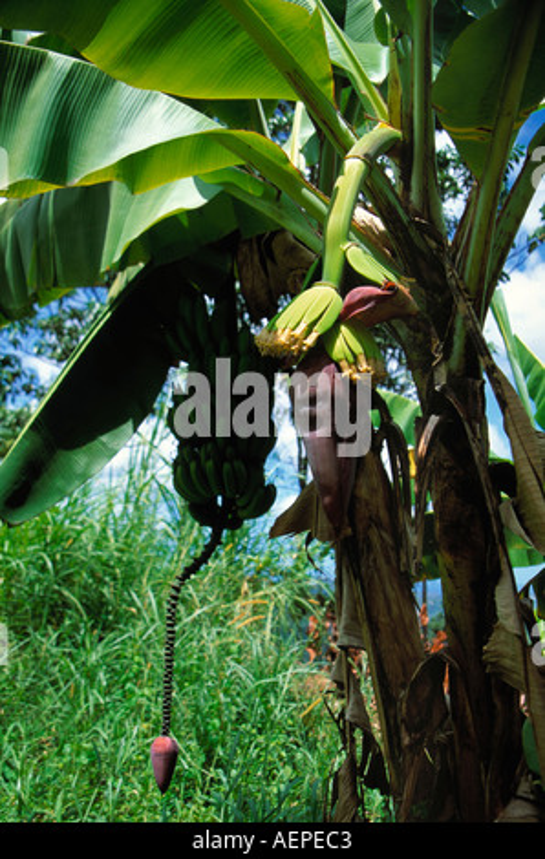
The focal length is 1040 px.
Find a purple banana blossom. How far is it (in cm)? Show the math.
Pixel: (322, 432)
Endpoints: (313, 349), (341, 536)
Apparent size = √((341 − 313)² + (536 − 349)²) = 189 px
Actual size ≈ 45.1 cm
Depth = focal length × actual size ÷ apparent size = 1040 × 45.1 ÷ 189 = 248.2 cm
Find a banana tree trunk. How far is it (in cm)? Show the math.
Pixel: (417, 682)
Endpoints: (436, 397), (447, 817)
Apparent size = √((447 − 436)² + (817 − 397)²) = 420 px
Actual size ≈ 115.3 cm
Depth = focal length × actual size ÷ apparent size = 1040 × 115.3 ÷ 420 = 285.5 cm
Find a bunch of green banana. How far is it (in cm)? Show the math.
Pixel: (218, 456)
Endpoints: (214, 302), (227, 527)
Apparent size = √((227 − 214)² + (527 − 302)²) = 225 px
Actual size ≈ 74.5 cm
Depth = focal length × actual size ÷ apparent size = 1040 × 74.5 ÷ 225 = 344.4 cm
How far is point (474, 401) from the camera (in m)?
2.85
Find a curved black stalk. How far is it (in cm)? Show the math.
Pixel: (172, 620)
Endpoints: (163, 735), (213, 529)
Apparent size = √((213 − 163)² + (735 − 529)²) = 212 px
Actual size ≈ 69.5 cm
Depth = focal length × actual size ÷ apparent size = 1040 × 69.5 ÷ 212 = 340.9 cm
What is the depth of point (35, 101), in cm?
321.7
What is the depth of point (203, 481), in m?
3.39
